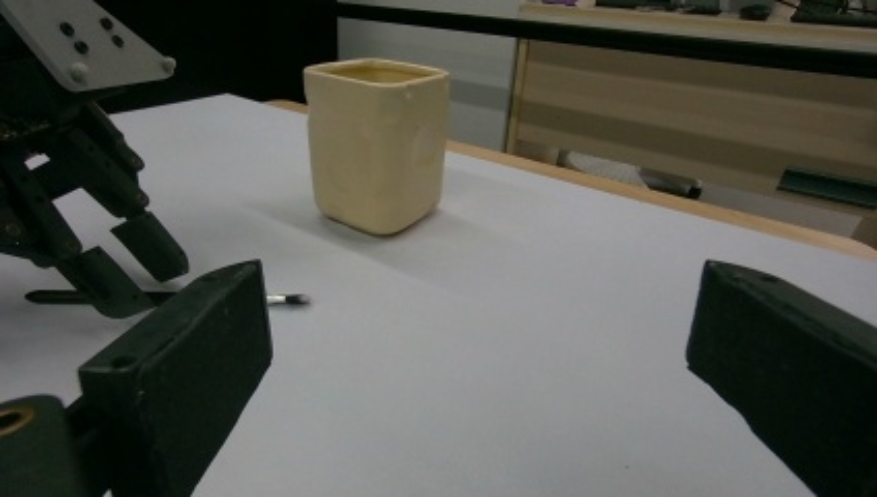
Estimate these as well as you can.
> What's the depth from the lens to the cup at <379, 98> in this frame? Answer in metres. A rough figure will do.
I'd say 0.27 metres.
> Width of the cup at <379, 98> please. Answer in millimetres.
Roughly 96 millimetres.
